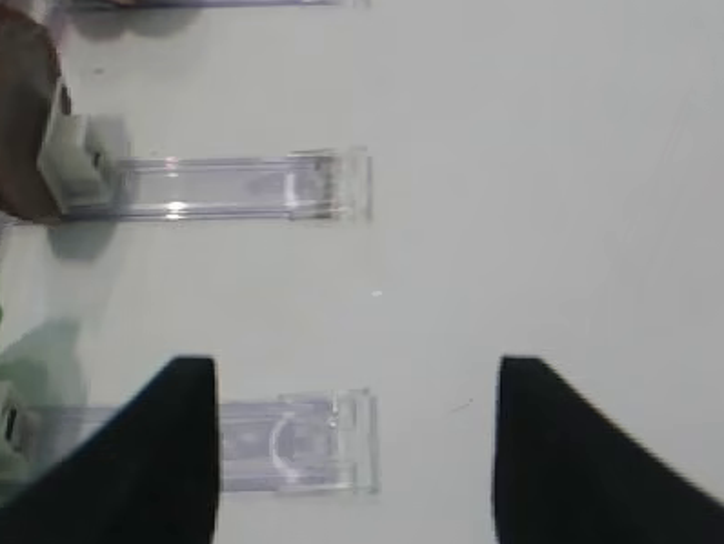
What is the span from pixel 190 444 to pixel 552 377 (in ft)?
0.143

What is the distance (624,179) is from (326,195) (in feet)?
0.449

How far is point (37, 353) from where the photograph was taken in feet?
1.211

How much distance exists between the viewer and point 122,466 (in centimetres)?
8.8

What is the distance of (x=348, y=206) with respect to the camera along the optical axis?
0.404 metres

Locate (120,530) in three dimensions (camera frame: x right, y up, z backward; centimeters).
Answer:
(-2.1, -2.2, -7.8)

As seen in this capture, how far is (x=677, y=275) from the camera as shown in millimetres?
376

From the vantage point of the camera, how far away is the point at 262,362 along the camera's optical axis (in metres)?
0.361

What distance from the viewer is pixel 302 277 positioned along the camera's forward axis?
0.383 metres

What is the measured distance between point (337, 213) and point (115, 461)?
316mm

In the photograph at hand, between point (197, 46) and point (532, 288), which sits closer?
point (532, 288)

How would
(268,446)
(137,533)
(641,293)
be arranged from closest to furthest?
(137,533), (268,446), (641,293)

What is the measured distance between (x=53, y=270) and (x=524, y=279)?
20.5 cm

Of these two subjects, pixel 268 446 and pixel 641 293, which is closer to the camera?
pixel 268 446

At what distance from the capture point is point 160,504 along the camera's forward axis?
9.2cm

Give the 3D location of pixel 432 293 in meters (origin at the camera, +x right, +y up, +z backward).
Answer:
(0.030, -0.009, -0.376)

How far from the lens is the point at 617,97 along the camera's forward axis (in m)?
0.435

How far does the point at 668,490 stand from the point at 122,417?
0.057m

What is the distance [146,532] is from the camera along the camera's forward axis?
0.283ft

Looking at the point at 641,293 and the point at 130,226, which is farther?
the point at 130,226

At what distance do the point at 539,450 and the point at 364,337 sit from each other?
26.7cm

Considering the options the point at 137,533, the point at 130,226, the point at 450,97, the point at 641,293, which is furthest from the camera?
the point at 450,97

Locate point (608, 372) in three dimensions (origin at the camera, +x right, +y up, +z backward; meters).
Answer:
(0.097, -0.039, -0.352)
